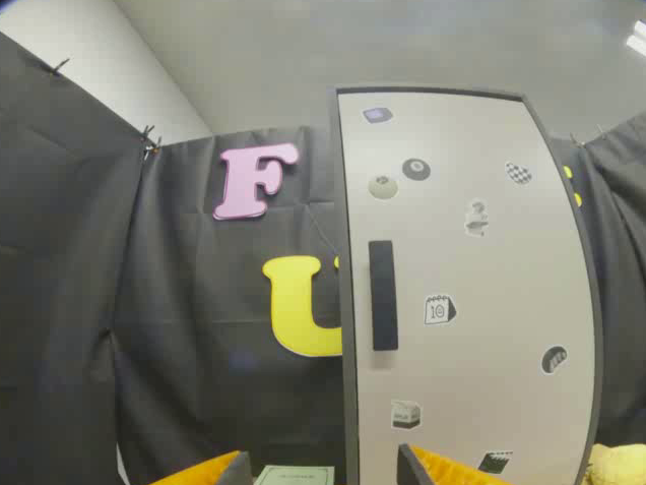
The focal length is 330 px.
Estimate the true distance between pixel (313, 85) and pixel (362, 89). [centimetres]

roughly 197.9 cm

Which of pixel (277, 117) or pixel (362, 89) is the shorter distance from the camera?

The nearer one is pixel (362, 89).

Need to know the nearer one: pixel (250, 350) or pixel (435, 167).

Pretty sure it's pixel (435, 167).

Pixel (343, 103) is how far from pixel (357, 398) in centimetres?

roughly 52.8 cm

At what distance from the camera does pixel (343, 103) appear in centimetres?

Somewhere near 53.1 cm.

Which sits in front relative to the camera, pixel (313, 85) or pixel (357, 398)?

Pixel (357, 398) is closer to the camera.

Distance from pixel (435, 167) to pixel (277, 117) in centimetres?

Estimated: 243.9 cm.

